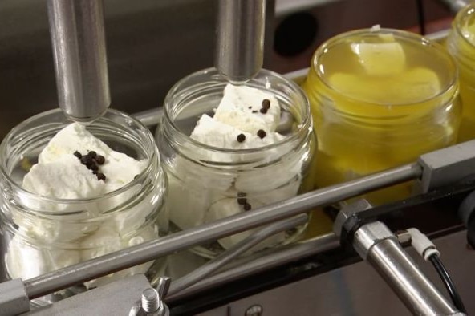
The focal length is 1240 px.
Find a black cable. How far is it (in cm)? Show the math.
Pixel: (448, 282)
Edges: (432, 254), (464, 313)
Apparent span = sqrt((464 - 432)^2 + (313 - 254)^2) = 67 px
Physical span: about 3.0 cm
Distance from the camera = focal length * physical span / apparent span = 1240 * 3.0 / 67 = 55.5 cm
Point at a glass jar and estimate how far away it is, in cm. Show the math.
Pixel: (231, 169)
Edges: (170, 212), (303, 94)
Apparent span = sqrt((303 - 170)^2 + (212 - 94)^2) = 178 px
Physical span: about 8.7 cm
Distance from the camera = focal length * physical span / apparent span = 1240 * 8.7 / 178 = 60.6 cm
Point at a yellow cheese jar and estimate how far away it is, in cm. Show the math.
Pixel: (379, 104)
Edges: (315, 184), (431, 42)
Apparent span = sqrt((431 - 315)^2 + (184 - 42)^2) = 183 px
Physical span: about 9.4 cm
Distance from the camera = focal length * physical span / apparent span = 1240 * 9.4 / 183 = 63.7 cm
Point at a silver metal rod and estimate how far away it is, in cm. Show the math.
Pixel: (214, 231)
Edges: (28, 289), (420, 167)
Apparent span = sqrt((420 - 28)^2 + (289 - 167)^2) = 411 px
Physical span: about 18.5 cm
Distance from the camera = focal length * physical span / apparent span = 1240 * 18.5 / 411 = 55.8 cm
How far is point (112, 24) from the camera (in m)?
0.66
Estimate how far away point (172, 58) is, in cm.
70.0
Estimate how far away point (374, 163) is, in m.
0.63
